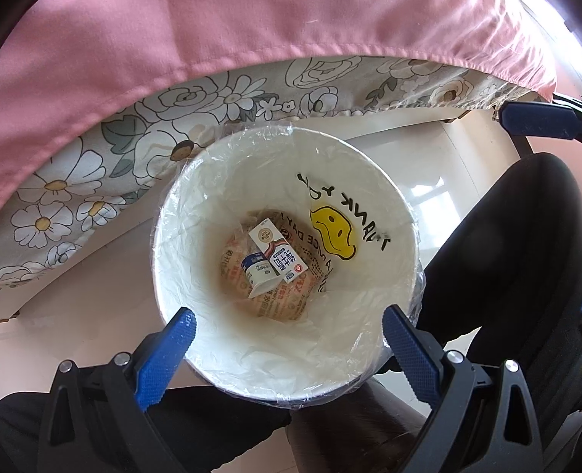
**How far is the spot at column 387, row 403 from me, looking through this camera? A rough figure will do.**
31 centimeters

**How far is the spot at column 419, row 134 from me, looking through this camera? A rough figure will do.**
62 centimeters

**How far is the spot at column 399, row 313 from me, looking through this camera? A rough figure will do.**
10 centimeters

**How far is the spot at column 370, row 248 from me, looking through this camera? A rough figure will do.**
28 centimeters

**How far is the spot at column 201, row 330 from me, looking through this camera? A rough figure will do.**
20 centimeters

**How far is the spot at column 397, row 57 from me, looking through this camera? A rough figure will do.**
14 centimeters

